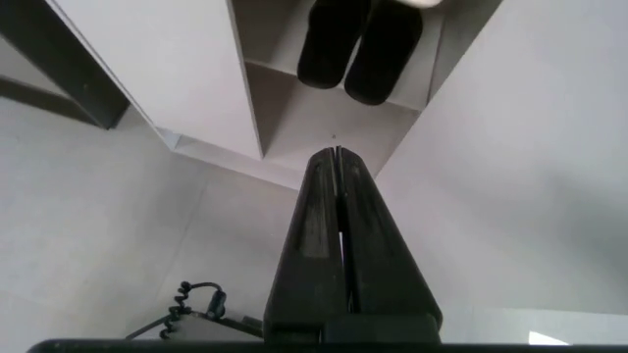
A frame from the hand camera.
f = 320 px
Give the depth of the surface at <296, 174> relative to the camera.
A: 3.113 m B: 0.744 m C: 6.367 m D: 1.522 m

B

What's the range from the camera to the surface at <298, 173>?
A: 1.525 m B: 0.741 m

B

Estimate the true distance between the surface at <296, 174> and the surface at <298, 173>. I need it in m.

0.006 m

